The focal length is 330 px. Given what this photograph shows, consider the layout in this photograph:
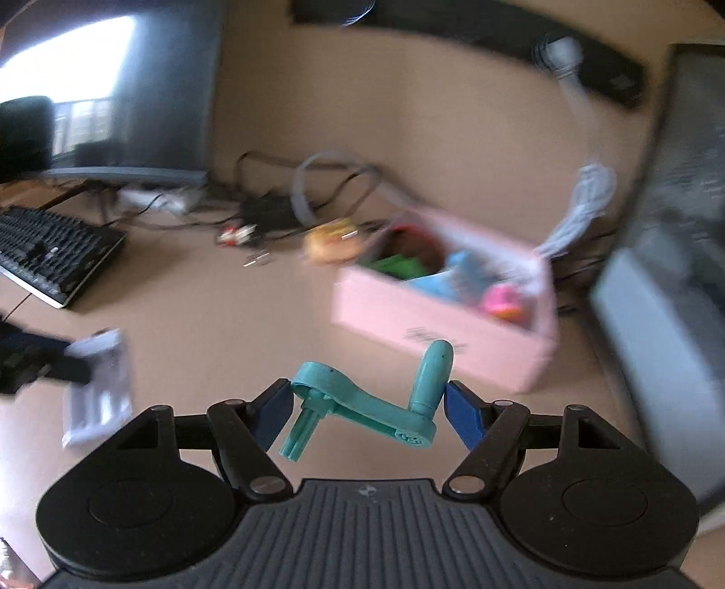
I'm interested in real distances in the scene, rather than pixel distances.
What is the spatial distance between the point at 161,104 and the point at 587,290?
1.984 ft

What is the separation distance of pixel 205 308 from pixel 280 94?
0.312 metres

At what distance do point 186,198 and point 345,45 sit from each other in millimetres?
335

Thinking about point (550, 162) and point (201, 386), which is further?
point (550, 162)

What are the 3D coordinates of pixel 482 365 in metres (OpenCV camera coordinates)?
(0.103, 0.051, 0.295)

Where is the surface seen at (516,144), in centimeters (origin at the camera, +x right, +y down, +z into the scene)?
(19.3, -21.5, 38.0)

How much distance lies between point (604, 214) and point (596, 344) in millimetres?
189

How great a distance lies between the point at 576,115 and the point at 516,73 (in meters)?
0.096

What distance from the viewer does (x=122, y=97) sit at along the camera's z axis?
0.300 metres

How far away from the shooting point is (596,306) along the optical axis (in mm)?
378

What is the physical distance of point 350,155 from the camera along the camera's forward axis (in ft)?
1.445

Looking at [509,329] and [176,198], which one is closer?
[509,329]

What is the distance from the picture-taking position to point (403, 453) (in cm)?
23.7

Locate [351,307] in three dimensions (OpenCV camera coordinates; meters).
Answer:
(-0.016, -0.001, 0.313)

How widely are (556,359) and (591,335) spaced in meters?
0.087

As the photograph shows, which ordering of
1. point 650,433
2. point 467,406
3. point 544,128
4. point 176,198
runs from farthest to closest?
point 176,198 → point 544,128 → point 650,433 → point 467,406

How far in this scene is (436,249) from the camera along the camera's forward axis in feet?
1.203

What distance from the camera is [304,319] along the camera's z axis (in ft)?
1.094

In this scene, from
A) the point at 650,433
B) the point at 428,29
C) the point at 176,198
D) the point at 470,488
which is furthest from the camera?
the point at 176,198

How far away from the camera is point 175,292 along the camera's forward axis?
0.335 m

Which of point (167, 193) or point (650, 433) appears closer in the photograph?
point (650, 433)

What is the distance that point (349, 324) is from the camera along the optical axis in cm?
32.6

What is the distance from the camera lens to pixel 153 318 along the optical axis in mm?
302
